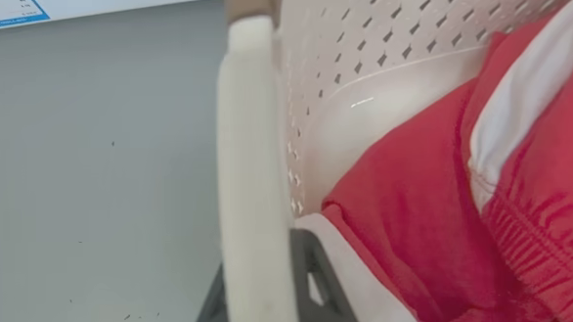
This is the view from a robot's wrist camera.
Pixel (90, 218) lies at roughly 24 cm from the camera.
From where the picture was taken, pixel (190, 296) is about 24 cm away.
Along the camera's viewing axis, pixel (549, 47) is 17 cm out.
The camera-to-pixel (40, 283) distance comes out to 23 cm.
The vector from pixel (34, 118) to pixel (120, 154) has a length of 5 cm.
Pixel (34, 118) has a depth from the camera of 24 cm.
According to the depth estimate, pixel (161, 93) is 25 cm from the camera.
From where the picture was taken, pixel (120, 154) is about 24 cm away.
